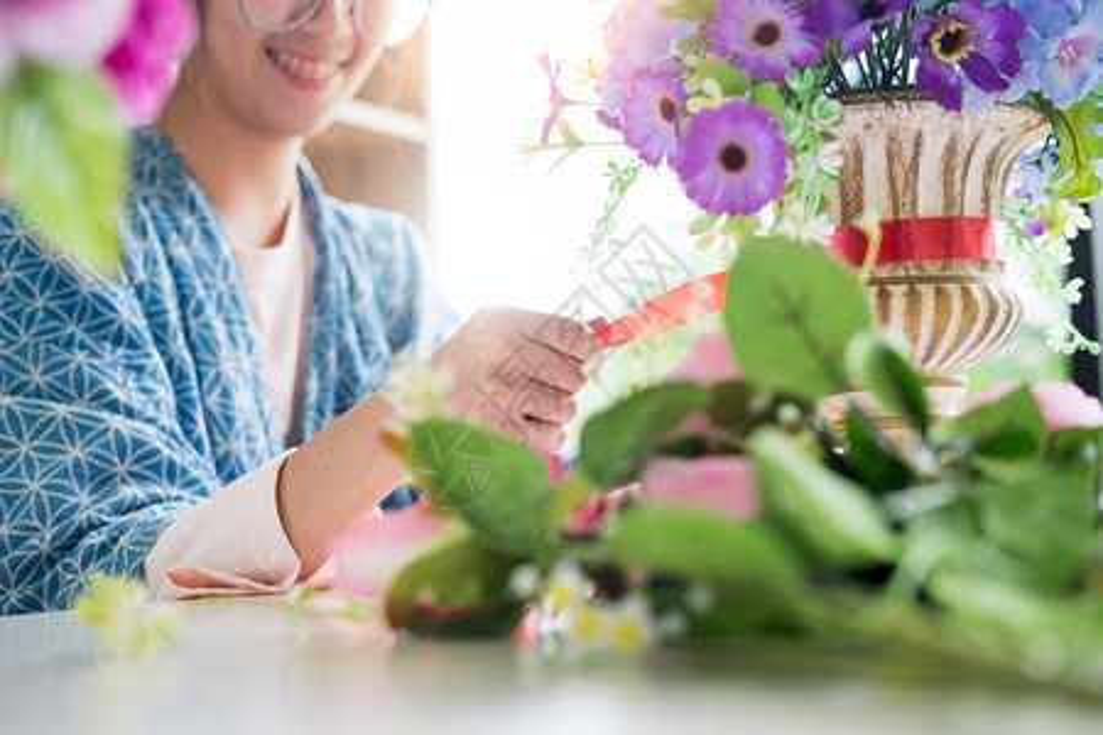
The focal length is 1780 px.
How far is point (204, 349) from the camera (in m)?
1.586
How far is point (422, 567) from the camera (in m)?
0.694
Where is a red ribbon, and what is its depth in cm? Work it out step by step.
Position in the image: (841, 243)
Edge pixels: (596, 327), (998, 224)
Size in pixels = sqrt((998 - 596)^2 + (327 - 224)^2) = 415 px
True size ≈ 25.2 cm
Depth = focal length * true size / size in pixels = 1780 * 25.2 / 415 = 108.1 cm
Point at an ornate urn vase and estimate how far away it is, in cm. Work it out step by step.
Position in the image: (932, 226)
Edge pixels: (913, 91), (954, 410)
Size in pixels = sqrt((954 - 913)^2 + (410 - 91)^2) = 322 px
True size ≈ 19.6 cm
Depth = focal length * true size / size in pixels = 1780 * 19.6 / 322 = 108.3 cm
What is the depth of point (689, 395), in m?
0.689
